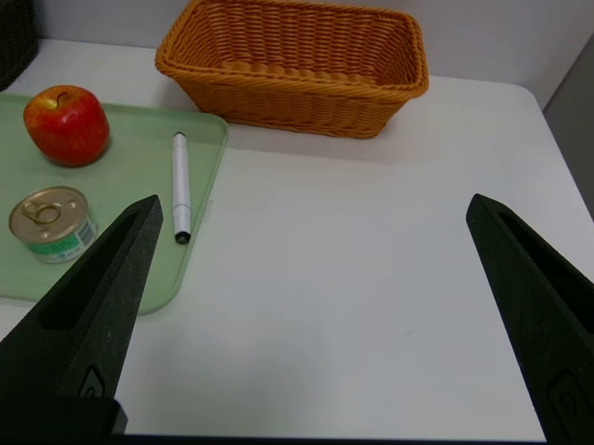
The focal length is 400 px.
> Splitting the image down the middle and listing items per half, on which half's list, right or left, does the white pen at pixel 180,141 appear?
left
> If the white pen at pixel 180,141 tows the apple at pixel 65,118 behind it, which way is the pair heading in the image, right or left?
right
